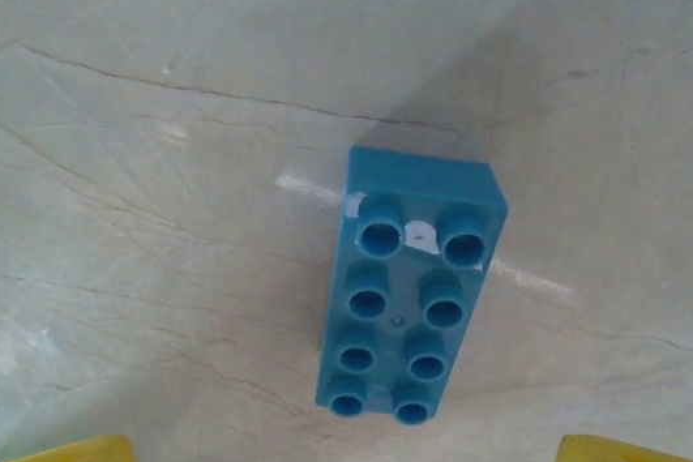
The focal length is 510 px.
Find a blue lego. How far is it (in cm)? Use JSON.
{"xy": [422, 218], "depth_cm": 9.8}
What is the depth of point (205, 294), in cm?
13.7
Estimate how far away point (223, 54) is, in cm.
10.1
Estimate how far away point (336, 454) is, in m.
0.175
